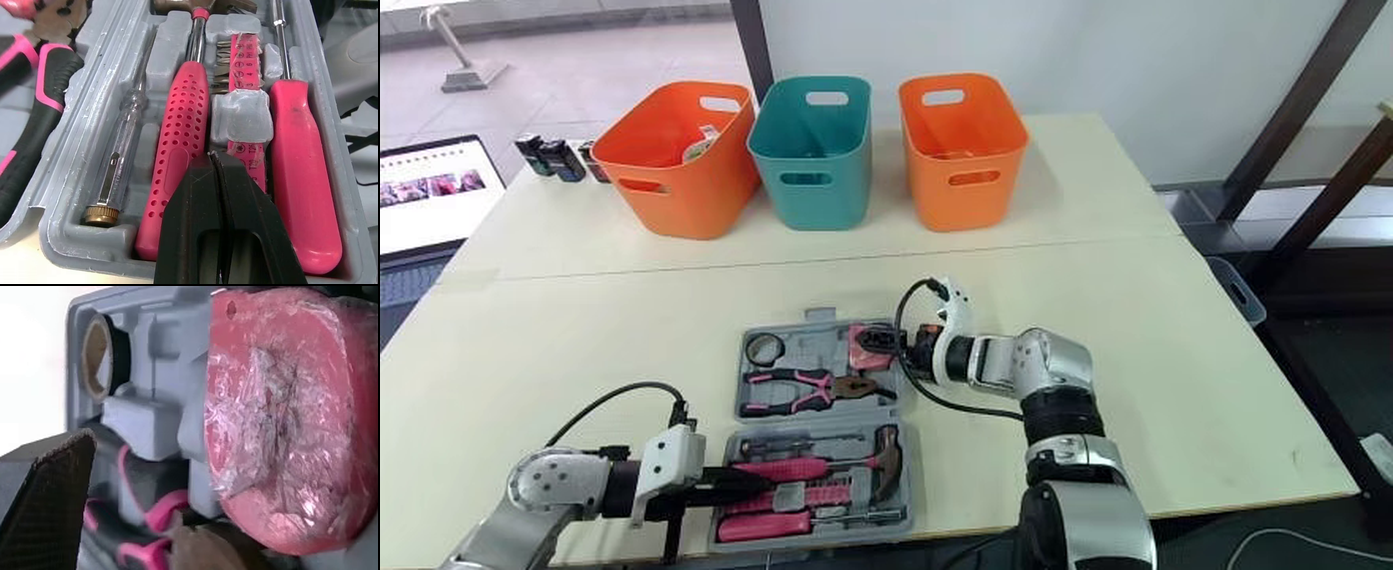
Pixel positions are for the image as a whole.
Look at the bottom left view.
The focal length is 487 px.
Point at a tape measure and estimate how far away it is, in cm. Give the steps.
Location: (298, 417)
Endpoints: (291, 554), (300, 287)
Size in the image = √((300 - 291)² + (554 - 287)²) = 267 px
Actual size ≈ 5.2 cm
Distance = focal length × actual size / size in the image = 487 × 5.2 / 267 = 9.5 cm
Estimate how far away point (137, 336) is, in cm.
18.8
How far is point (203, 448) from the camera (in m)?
0.139
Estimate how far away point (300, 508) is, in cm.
9.1
